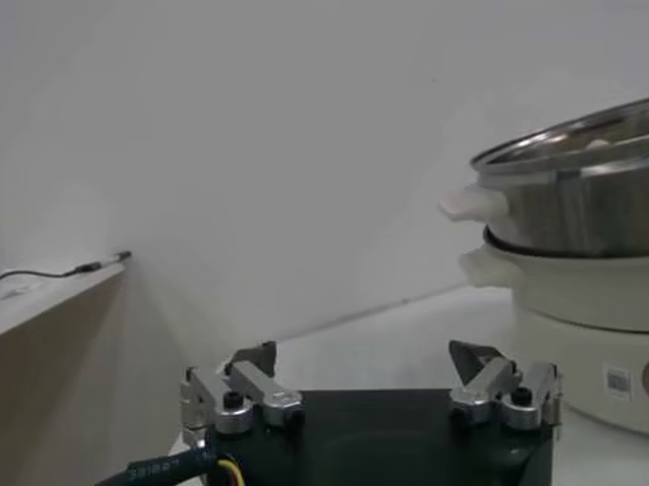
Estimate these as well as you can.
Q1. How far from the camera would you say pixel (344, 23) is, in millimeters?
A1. Roughly 636 mm from the viewpoint.

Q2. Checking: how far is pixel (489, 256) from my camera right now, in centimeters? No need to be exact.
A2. Pixel (489, 256) sits about 37 cm away.

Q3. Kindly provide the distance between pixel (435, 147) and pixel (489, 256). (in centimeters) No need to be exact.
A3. Close to 33 cm.

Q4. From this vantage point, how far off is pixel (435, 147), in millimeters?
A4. Depth: 665 mm.

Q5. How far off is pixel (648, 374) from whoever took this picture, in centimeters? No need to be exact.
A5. Depth: 28 cm.

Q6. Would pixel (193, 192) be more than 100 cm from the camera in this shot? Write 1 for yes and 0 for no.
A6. 0

